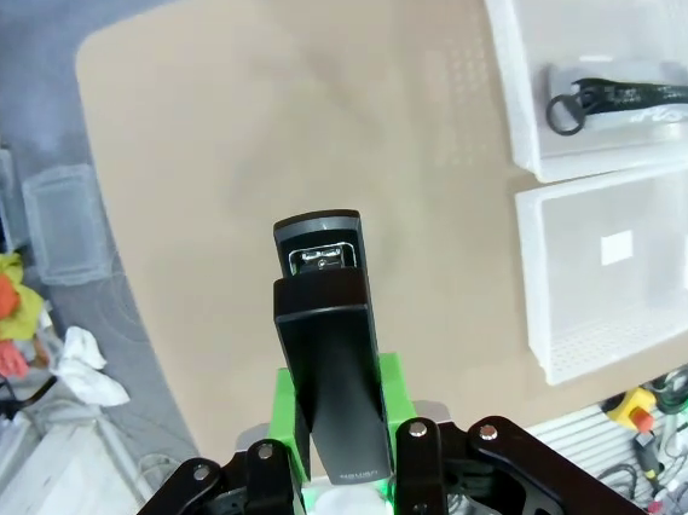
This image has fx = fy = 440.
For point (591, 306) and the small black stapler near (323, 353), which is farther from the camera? For point (591, 306) versus the small black stapler near (323, 353), the deeper object is point (591, 306).
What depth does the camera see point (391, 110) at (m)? Point (391, 110) lies at roughly 0.419 m from the camera.
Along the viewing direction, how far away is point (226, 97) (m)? The camera sees point (226, 97) at a depth of 0.406 m.
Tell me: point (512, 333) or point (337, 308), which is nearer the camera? Looking at point (512, 333) and point (337, 308), what sits nearer the lens is point (337, 308).
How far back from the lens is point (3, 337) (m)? The image puts point (3, 337) at a depth of 1.193 m.
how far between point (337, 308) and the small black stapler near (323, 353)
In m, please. As the crow flies, point (337, 308) to the small black stapler near (323, 353) is 0.015 m.
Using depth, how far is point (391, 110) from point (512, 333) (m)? The distance of point (391, 110) from point (512, 333) is about 0.294 m.
